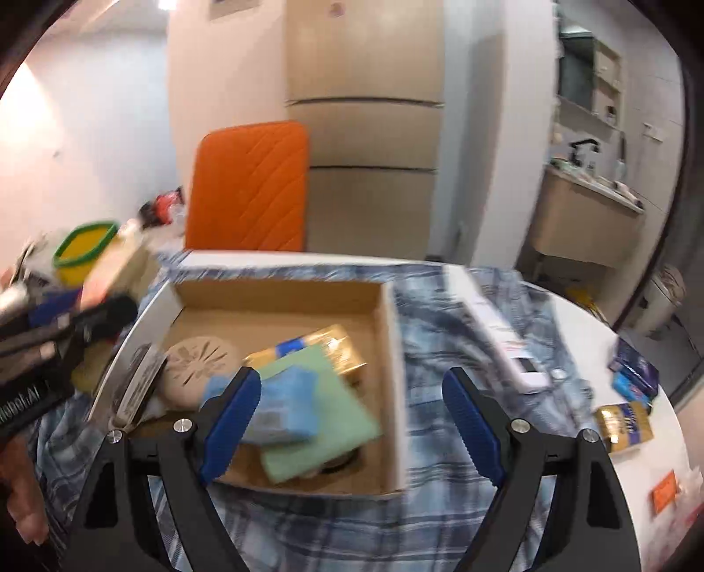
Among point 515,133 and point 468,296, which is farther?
point 515,133

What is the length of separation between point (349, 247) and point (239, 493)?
99.4 centimetres

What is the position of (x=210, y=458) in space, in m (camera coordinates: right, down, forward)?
(-0.041, 0.047, 0.060)

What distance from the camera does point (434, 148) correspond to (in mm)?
787

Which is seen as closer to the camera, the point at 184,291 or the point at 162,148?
the point at 184,291

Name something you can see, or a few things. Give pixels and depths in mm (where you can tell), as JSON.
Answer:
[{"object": "white remote", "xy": [506, 347], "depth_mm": 207}, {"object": "blue snack packet", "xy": [281, 409], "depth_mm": 134}, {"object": "blue plaid cloth", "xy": [440, 528]}, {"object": "open cardboard box", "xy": [391, 352], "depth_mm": 191}, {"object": "gold-wrapped packet", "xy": [325, 347], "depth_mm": 216}, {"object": "tabletop", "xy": [587, 334]}]

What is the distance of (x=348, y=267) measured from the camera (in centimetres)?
34.7

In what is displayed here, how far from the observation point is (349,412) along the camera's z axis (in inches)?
6.18

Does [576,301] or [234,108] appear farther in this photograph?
[576,301]

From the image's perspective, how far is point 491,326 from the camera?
23.5cm

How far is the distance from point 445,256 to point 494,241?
0.494 m

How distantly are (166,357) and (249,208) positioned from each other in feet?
1.430

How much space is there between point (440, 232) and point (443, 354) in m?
1.474

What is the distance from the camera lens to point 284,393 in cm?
14.1

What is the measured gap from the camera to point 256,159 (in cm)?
47.3

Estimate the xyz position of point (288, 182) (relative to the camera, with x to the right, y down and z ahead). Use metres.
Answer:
(-0.117, -0.212, 0.460)

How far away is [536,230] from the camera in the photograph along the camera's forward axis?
3.491ft

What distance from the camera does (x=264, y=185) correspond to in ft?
1.593
